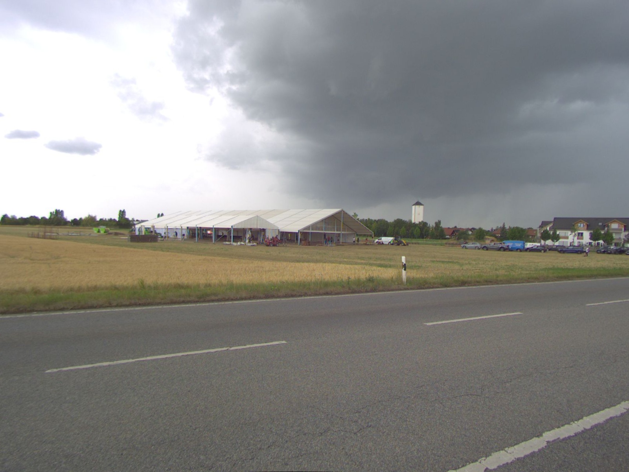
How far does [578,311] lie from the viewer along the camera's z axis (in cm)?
898

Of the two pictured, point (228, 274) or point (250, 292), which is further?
point (228, 274)

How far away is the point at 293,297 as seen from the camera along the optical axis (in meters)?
9.76

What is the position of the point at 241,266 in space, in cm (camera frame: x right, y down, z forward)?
(-349, 141, 1835)

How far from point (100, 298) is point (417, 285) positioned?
369 inches

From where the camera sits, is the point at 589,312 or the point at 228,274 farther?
the point at 228,274

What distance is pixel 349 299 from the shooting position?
9.75 m

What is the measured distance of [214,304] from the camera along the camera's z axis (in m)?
8.55

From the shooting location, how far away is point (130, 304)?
27.1 ft

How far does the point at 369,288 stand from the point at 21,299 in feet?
28.9

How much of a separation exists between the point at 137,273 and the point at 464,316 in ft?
36.5

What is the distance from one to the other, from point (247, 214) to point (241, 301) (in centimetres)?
6247

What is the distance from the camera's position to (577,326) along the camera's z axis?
7.31 m

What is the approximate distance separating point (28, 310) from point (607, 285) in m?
17.8

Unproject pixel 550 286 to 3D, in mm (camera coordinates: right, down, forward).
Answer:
(8230, 1681, 13883)

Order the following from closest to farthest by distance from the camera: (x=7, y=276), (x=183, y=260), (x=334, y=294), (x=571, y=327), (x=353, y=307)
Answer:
(x=571, y=327)
(x=353, y=307)
(x=334, y=294)
(x=7, y=276)
(x=183, y=260)

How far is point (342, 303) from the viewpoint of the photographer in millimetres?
9047

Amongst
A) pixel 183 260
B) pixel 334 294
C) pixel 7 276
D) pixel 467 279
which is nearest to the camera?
pixel 334 294

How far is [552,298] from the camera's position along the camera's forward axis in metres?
10.8

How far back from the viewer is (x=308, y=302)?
9127 mm

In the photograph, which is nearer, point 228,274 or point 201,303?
point 201,303

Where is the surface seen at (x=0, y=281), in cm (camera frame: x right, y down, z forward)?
(-885, 122, 1052)

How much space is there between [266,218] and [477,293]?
64.7 metres
